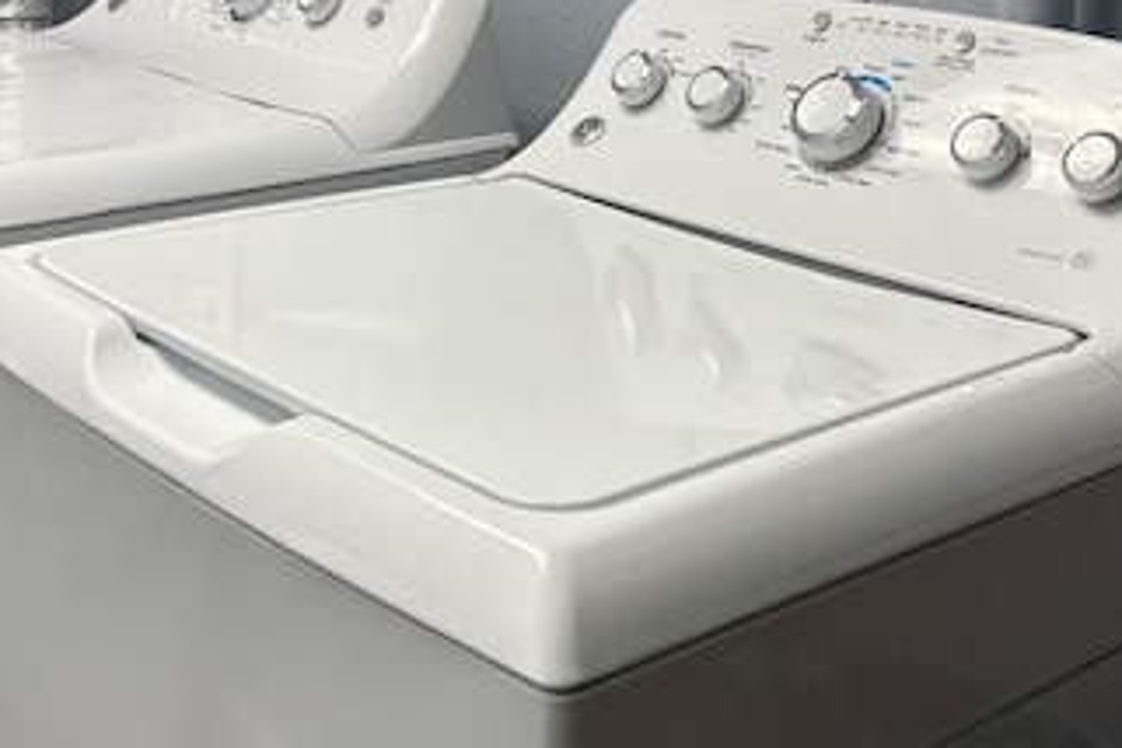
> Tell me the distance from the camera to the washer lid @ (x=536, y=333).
1.46 meters.
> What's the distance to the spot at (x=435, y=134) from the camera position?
2.07 meters.
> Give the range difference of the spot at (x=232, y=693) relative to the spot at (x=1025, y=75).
-0.25 meters.
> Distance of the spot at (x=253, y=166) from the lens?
1.95 meters.
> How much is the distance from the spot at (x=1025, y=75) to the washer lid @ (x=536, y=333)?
0.41 meters.
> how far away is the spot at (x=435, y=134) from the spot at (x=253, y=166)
0.20 meters.
